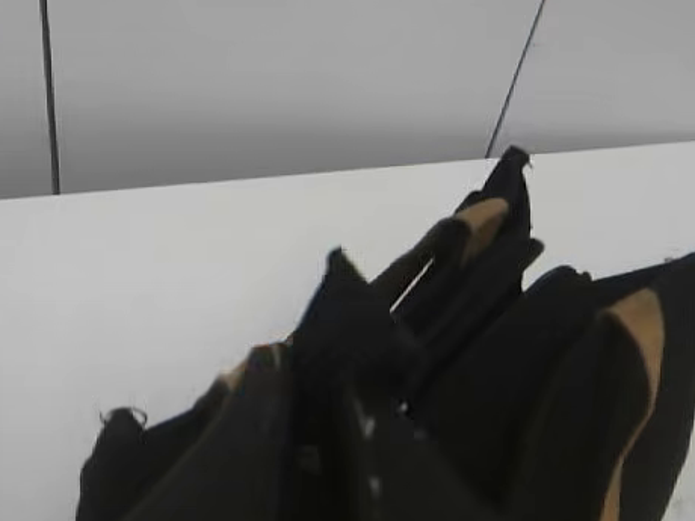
Tell me the distance from the viewpoint to the spot at 664,151. Use inches. Number only.
26.2
What is the depth value of the spot at 496,91? Use inches. Number only.
24.8
How far back from the lens is the spot at 638,183? Use inches. Number only.
24.6
I need the actual distance from the spot at 664,151 to the spot at 188,212, not the on-screen one. Use inches. Number only.
16.5
I want to know how far the spot at 50,147 is from the spot at 485,91. Use inches. Number only.
14.0
The spot at 50,147 is how far from the camera? Use inches. Number only.
21.3
Tell me how far into the scene the spot at 106,346 sits, measured from the camera. Use inches. Number only.
17.0
Report the depth value at the spot at 188,212. Use inches. Number only.
20.7
